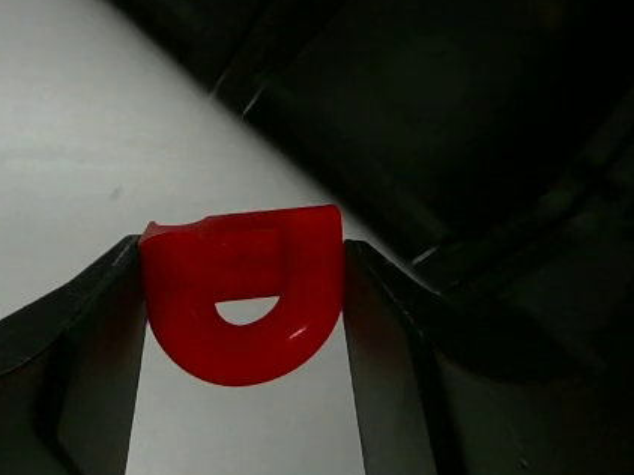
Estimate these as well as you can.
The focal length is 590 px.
In the direction the gripper is pointing, how far off is the black containers at <443, 36> in cm? -> 13.7 cm
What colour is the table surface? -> The surface is a greyish white.
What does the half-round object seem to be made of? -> It seems to be made of smooth, shiny plastic.
Which side of the fingers is the black containers at <443, 36> on, and how far over in cm? -> right by 8.9 cm
How far does the camera sit from the red half-round lego at <245, 292> in cm? -> 13.8 cm
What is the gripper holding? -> It is holding a red, half-round object with a small opening in it.
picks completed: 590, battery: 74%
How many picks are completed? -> 590 picks are completed.
